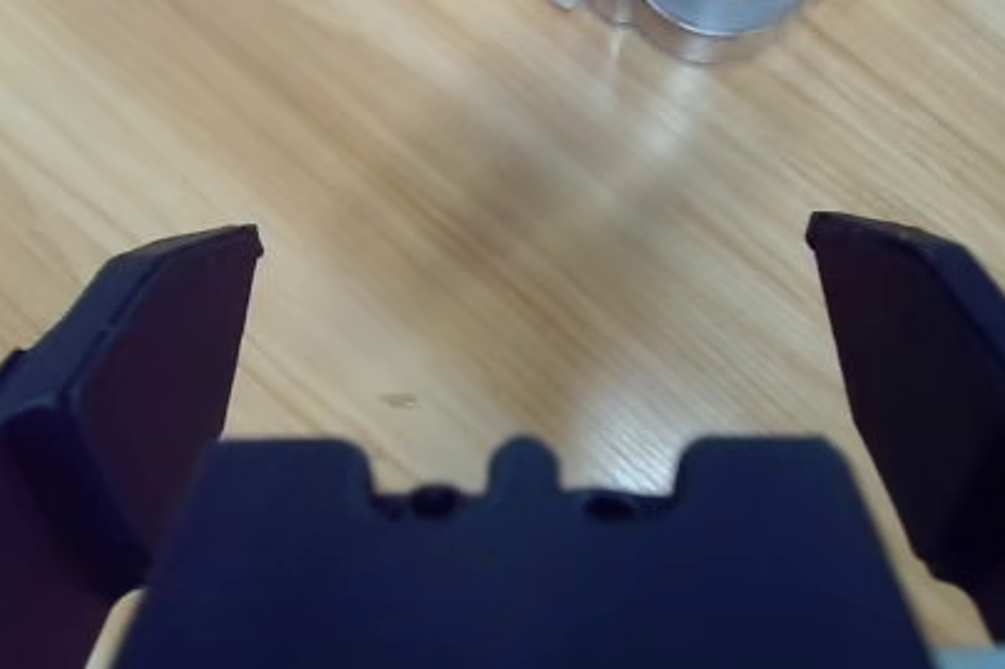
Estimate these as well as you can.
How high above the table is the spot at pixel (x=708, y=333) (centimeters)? 0.0
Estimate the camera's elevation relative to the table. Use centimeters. 27.1
